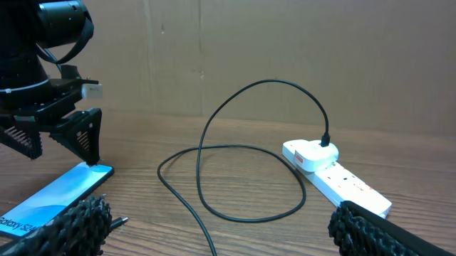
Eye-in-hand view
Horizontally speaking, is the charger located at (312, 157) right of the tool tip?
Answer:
Yes
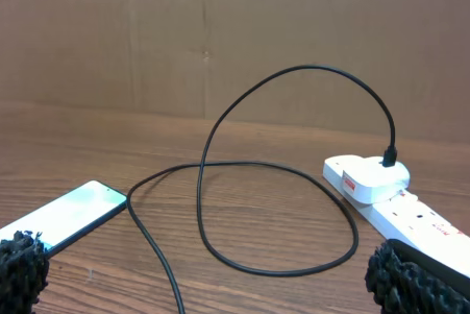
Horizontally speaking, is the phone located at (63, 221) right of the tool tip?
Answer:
No
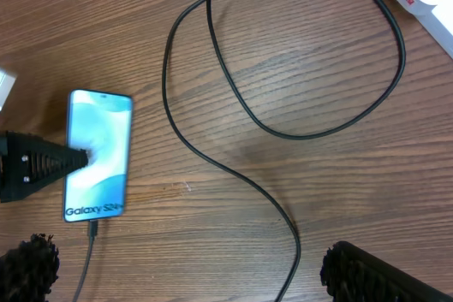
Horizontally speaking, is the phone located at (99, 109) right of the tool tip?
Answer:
No
